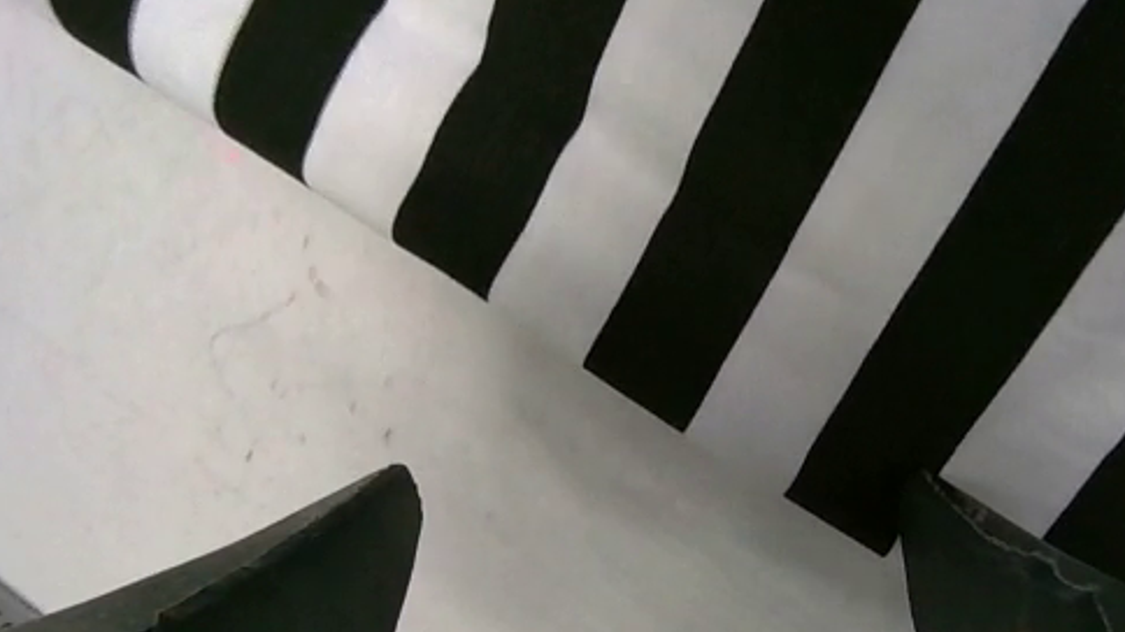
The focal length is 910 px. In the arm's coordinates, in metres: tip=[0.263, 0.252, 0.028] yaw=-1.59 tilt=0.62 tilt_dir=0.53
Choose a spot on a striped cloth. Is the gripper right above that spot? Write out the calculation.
Striped cloth: at (758, 108)
Where the gripper would land: (690, 458)
Offset right in the picture ~ 0.012 m
Offset up in the picture ~ 0.060 m
Picture right, in the arm's axes = (cos(yaw), sin(yaw)) = (cos(-1.59), sin(-1.59)) = (-0.019, -1.000)
Picture up, in the arm's axes = (-sin(yaw), cos(yaw)) = (1.000, -0.019)
Move = offset right * picture right + offset up * picture up = 0.012 * (-0.019, -1.000) + 0.060 * (1.000, -0.019) = (0.060, -0.013) m
Goal = tip + move = (0.263, 0.252) + (0.060, -0.013) = (0.323, 0.239) m
Length of the move = sqrt(0.060**2 + (-0.013)**2) = 0.061 m
Lined up (within 0.02 m)? 0.061 >= 0.02, so no
